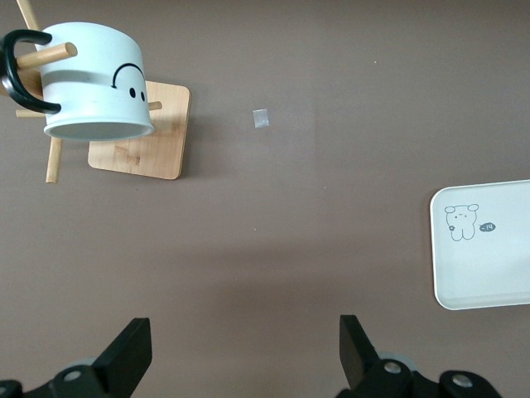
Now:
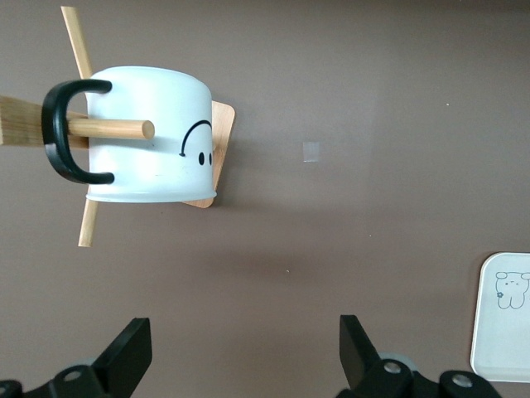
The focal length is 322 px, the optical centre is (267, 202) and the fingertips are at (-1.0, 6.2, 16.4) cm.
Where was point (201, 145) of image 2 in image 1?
[131, 82]
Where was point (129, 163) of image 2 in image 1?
[71, 93]
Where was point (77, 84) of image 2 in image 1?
[20, 32]
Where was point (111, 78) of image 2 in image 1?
[51, 31]
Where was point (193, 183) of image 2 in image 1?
[127, 110]
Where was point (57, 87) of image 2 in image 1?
[6, 35]
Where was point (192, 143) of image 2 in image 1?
[122, 79]
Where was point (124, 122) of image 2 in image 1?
[54, 48]
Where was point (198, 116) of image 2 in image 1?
[126, 59]
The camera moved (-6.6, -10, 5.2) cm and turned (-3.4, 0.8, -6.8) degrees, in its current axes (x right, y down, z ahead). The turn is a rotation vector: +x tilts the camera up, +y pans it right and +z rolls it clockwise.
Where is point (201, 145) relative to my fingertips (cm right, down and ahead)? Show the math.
Same point in image 1: (131, 82)
Lens distortion: small
Without the rotation = (131, 82) rotated by (3.4, -0.8, 6.8) degrees = (139, 43)
Parallax in y = 43 − 145 = -102 px
Pixels from centre = 43 − 202 = -159 px
Depth = (focal length × move down − pixels from centre × move ahead) / parallax = (322 × (-10) − (-159) × 5.2) / (-102) = (-3220 − (-826.8)) / (-102) = -2393.2 / (-102) = 23.5 cm
Right of the camera = (x − centre x) × depth / focal length = (201 − 267) × 23.5 / 322 = -4.8 cm
Down from the camera = (y − centre y) × depth / focal length = (145 − 202) × 23.5 / 322 = -4.2 cm
From the fingertips = (right, down, depth) − fingertips = (-4.8, -4.2, 23.5) − (-1.0, 6.2, 16.4) = (-3.8, -10.4, 7.1) cm
Is that point where the fingertips would close? no
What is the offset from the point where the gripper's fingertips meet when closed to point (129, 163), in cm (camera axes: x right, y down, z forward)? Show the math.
Same point in image 1: (71, 93)
Lens distortion: small
Without the rotation = (71, 93) rotated by (3.4, -0.8, 6.8) degrees = (76, 47)
Parallax in y = 47 − 163 = -116 px
Pixels from centre = 47 − 202 = -155 px
Depth = (focal length × move down − pixels from centre × move ahead) / parallax = (322 × (-10) − (-155) × 5.2) / (-116) = (-3220 − (-806)) / (-116) = -2414 / (-116) = 20.8 cm
Right of the camera = (x − centre x) × depth / focal length = (129 − 267) × 20.8 / 322 = -8.9 cm
Down from the camera = (y − centre y) × depth / focal length = (163 − 202) × 20.8 / 322 = -2.5 cm
From the fingertips = (right, down, depth) − fingertips = (-8.9, -2.5, 20.8) − (-1.0, 6.2, 16.4) = (-7.9, -8.7, 4.4) cm
Is that point where the fingertips would close? no
